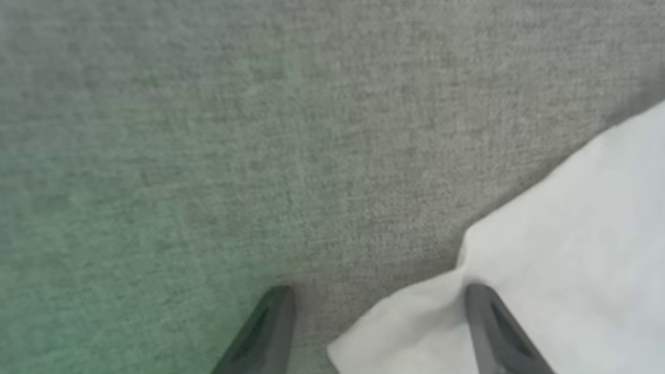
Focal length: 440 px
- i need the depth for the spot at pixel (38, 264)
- 7.5 centimeters
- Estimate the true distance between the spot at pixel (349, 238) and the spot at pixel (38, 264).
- 5.2 centimeters
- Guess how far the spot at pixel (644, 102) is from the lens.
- 8.5 centimeters
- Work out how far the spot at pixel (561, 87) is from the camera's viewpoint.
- 8.2 centimeters
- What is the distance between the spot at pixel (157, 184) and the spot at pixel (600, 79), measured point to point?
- 8.5 centimeters
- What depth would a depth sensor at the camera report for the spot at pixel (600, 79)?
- 8.3 centimeters
